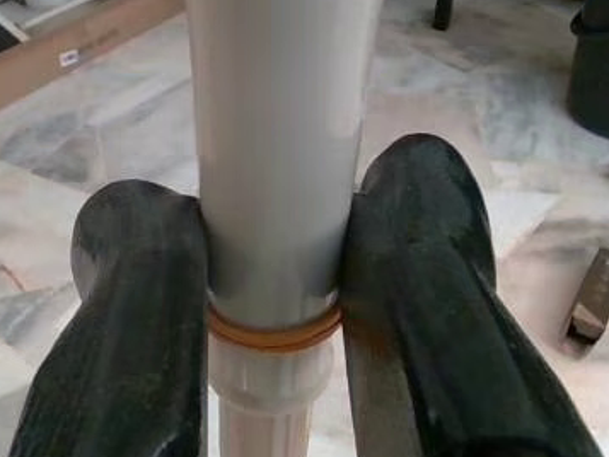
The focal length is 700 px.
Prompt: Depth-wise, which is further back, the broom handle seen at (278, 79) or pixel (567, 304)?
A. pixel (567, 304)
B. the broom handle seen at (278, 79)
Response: A.

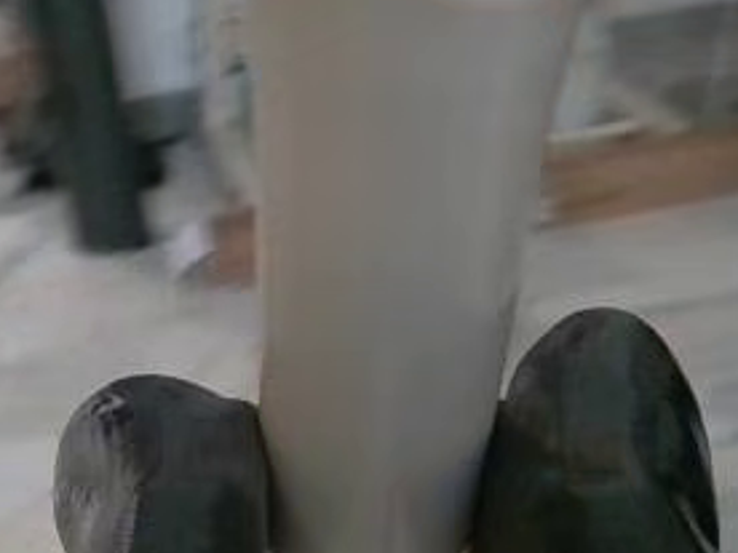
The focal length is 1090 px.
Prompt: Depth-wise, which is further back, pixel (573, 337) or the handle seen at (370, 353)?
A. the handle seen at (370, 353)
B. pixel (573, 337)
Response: B.

